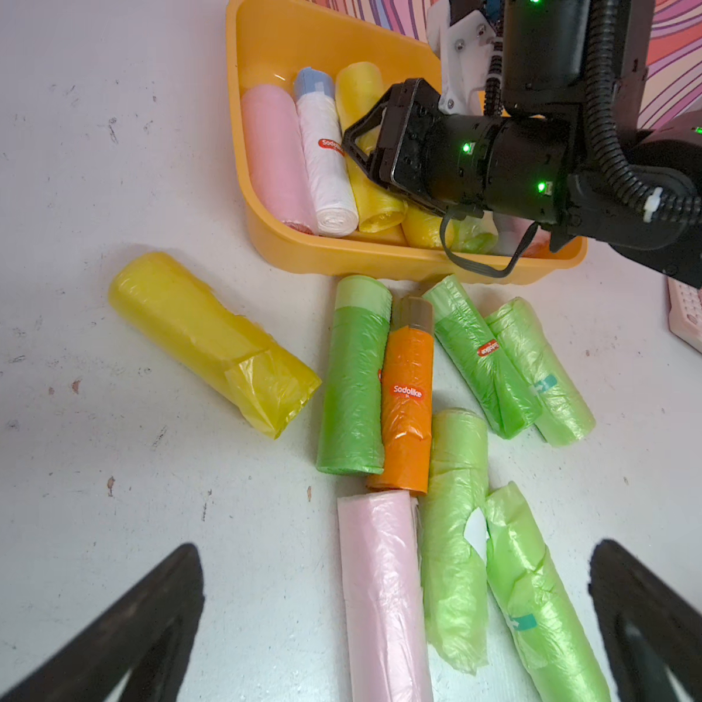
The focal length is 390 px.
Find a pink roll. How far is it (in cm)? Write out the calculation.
Location: (388, 651)
Endpoints: (345, 602), (421, 595)
Apparent span = sqrt((421 - 345)^2 + (602 - 595)^2) = 76 px
Actual span ≈ 4.8 cm
Distance from the camera = focal length * actual span / apparent span = 390 * 4.8 / 76 = 24.6 cm
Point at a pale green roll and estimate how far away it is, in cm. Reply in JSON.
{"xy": [454, 574], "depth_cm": 26.1}
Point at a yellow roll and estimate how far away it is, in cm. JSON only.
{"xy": [361, 79], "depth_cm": 36.7}
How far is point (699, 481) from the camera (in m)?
0.468
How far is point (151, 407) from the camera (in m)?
0.261
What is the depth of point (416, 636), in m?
0.240
